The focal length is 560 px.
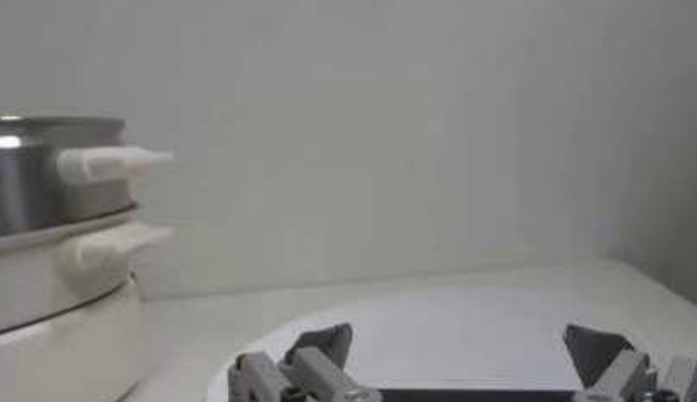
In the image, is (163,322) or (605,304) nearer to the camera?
(605,304)

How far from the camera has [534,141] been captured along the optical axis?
0.700 meters

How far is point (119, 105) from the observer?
758mm

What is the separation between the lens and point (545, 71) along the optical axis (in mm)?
686

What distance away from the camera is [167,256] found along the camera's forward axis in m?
0.777

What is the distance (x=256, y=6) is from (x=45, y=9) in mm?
260

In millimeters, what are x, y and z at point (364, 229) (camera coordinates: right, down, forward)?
(24, 37, 741)

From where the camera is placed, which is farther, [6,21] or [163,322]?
[6,21]

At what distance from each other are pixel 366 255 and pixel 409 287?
0.259 ft

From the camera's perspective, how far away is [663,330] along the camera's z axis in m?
0.466

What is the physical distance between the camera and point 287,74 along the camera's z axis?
726mm

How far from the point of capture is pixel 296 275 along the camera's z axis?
2.495ft

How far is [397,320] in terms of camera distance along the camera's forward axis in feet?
1.809

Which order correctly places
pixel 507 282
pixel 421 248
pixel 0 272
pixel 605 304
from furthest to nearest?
pixel 421 248
pixel 507 282
pixel 605 304
pixel 0 272

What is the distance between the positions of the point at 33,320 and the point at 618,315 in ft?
1.567

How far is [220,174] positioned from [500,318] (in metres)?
0.408

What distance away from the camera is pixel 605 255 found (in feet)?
2.332

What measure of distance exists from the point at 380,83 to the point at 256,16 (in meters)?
0.172

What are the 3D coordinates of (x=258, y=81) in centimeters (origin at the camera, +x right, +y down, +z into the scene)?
(-11.0, -15.0, 73.1)

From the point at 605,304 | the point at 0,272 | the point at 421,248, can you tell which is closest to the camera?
the point at 0,272

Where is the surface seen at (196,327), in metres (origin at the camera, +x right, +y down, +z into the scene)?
(-0.164, 0.139, 0.649)

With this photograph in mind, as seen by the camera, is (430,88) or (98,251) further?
(430,88)

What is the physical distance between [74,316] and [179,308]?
0.320 meters
